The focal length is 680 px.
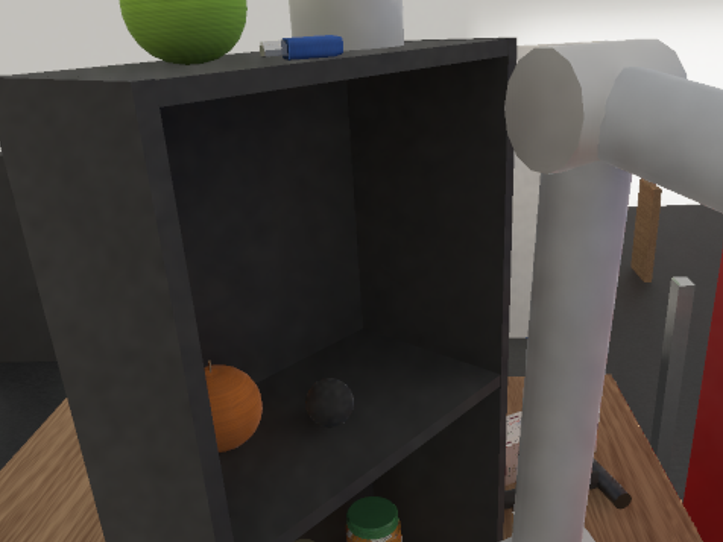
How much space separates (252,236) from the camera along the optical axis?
64.1 centimetres

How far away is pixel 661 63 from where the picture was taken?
1.459 feet

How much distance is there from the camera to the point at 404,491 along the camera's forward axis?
82.4 centimetres

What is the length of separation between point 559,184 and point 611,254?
0.065 meters

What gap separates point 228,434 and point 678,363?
1742mm

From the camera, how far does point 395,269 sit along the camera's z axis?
0.723m

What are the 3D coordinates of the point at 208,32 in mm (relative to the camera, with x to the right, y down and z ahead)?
(-94, -146, 425)

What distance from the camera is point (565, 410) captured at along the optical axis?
532 millimetres

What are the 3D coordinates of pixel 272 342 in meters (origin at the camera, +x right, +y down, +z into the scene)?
(-0.090, 0.073, 0.686)

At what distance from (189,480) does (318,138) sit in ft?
1.223

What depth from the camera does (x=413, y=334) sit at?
0.733 m

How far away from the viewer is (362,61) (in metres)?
0.441

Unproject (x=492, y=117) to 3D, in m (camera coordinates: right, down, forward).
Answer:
(0.113, -0.132, 0.589)

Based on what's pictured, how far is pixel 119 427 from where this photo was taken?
477 millimetres

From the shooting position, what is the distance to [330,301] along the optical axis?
737 millimetres
